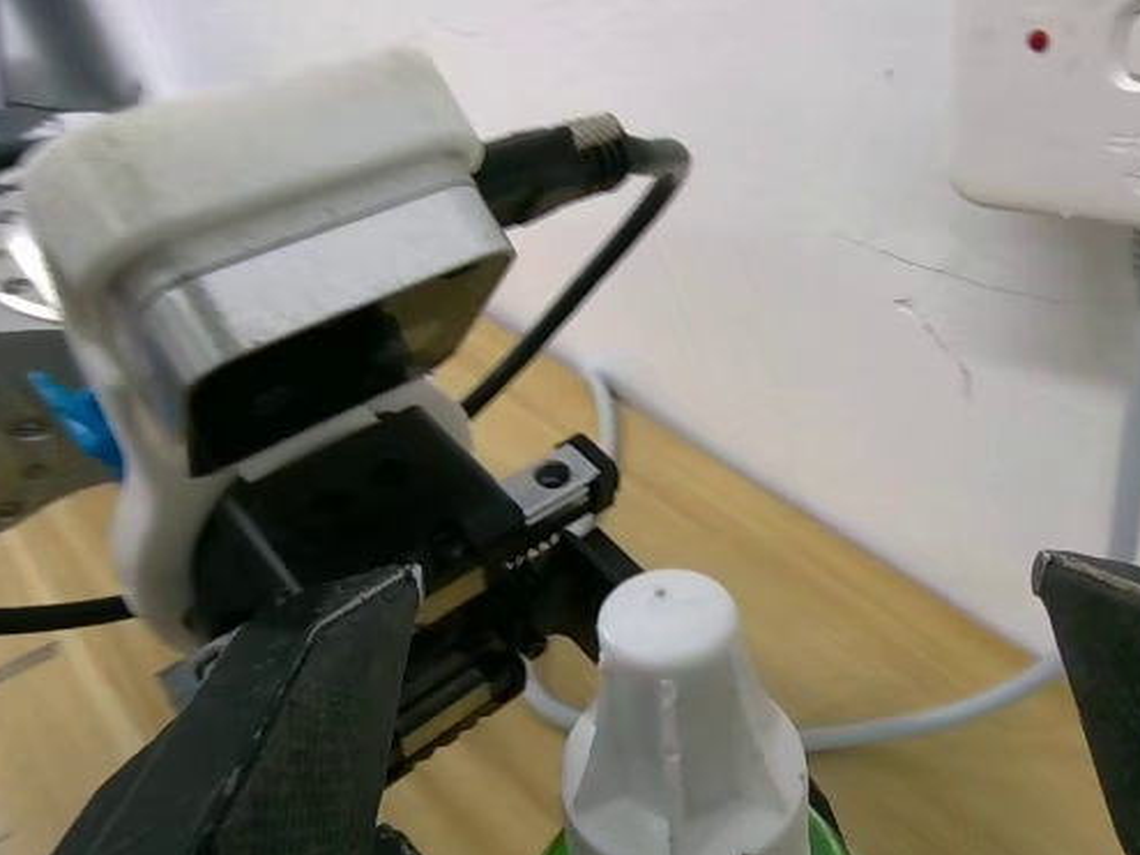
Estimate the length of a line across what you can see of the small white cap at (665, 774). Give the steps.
Physical size ≈ 3.0 cm
Endpoints: (562, 777), (804, 770)
Size in the image = √((804 − 562)² + (777 − 770)²) = 242 px
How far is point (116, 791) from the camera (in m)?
0.064
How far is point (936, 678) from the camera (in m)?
0.310
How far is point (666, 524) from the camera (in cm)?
37.6
